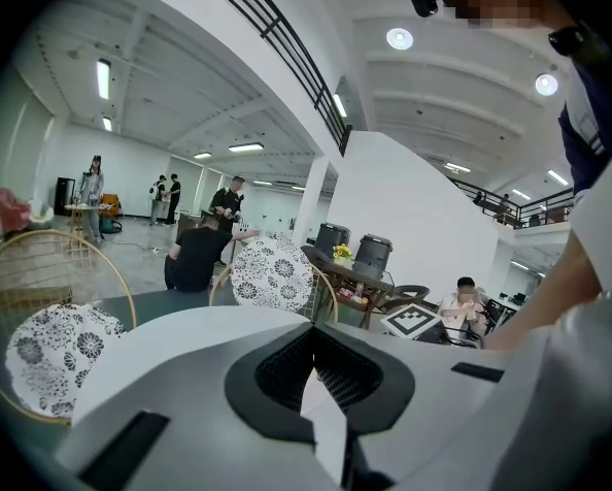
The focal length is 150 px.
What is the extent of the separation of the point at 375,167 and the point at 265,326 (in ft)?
11.822

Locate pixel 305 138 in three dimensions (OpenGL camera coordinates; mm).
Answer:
(-19, 1744, -2261)

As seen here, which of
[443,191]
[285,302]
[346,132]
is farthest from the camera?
[346,132]

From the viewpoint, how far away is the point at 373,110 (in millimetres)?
3887

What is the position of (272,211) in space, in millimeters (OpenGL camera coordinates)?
(-1288, 1290, -5858)

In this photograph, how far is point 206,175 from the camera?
4.329 metres

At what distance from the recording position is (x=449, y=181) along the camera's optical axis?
2.332 m

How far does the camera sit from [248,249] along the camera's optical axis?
0.693 metres

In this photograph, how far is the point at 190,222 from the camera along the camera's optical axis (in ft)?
9.409

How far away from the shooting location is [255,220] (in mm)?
6078

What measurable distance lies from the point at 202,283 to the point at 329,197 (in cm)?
456.9

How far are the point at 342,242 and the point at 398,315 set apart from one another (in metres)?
2.704

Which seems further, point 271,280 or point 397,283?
point 397,283

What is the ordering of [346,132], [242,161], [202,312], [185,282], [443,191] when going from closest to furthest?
1. [202,312]
2. [185,282]
3. [443,191]
4. [346,132]
5. [242,161]

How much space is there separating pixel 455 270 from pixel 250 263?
360.8cm

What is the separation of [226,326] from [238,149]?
12.376ft

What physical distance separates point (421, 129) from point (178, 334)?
6.944 metres

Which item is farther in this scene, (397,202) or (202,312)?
(397,202)

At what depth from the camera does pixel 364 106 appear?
3380mm

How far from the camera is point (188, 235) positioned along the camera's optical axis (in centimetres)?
120.5

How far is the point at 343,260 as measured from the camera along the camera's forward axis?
133.1cm

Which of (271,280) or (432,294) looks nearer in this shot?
(271,280)

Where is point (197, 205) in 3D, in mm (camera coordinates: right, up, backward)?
(-3494, 1282, -4388)
